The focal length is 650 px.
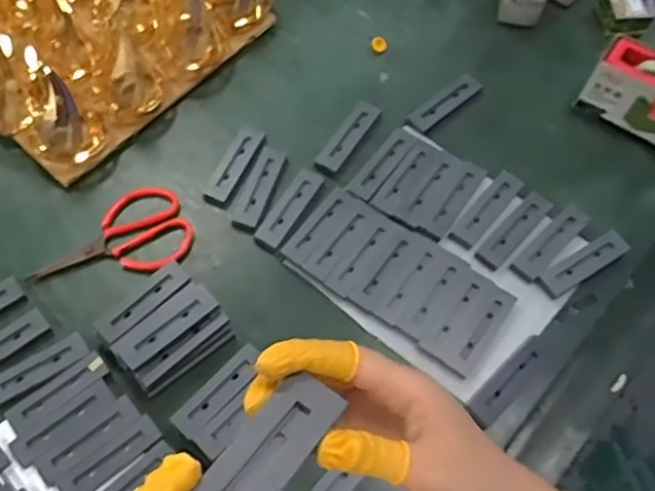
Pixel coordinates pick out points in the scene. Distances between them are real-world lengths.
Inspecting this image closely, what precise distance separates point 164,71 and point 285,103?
6.06 inches

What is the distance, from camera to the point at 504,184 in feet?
2.521

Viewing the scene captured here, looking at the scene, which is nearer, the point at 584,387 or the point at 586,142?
the point at 584,387

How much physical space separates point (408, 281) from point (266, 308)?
0.157 meters

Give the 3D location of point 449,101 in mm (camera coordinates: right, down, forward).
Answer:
(148, -176, 827)

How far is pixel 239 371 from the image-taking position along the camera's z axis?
62.1cm

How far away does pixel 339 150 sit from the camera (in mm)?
787

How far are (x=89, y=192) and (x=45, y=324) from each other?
0.169 meters

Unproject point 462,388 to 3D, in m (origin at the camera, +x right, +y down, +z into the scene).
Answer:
(0.134, 0.145, 0.654)

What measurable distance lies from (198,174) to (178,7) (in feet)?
0.739

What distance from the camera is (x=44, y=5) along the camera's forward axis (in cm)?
77.2

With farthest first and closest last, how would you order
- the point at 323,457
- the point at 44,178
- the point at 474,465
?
the point at 44,178 > the point at 474,465 > the point at 323,457

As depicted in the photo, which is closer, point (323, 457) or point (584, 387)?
point (323, 457)

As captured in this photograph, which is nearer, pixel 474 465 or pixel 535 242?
pixel 474 465

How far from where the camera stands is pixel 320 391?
0.294 m

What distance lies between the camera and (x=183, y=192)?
2.460 feet

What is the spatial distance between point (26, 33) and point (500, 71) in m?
0.606

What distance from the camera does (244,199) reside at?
75.2 centimetres

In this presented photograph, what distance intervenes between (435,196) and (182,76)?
0.347 m

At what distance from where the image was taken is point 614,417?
1401 millimetres

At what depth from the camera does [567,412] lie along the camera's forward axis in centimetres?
68.0

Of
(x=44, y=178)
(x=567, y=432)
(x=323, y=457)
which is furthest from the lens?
(x=44, y=178)

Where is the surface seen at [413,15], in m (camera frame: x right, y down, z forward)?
(0.111, -0.301, 0.891)
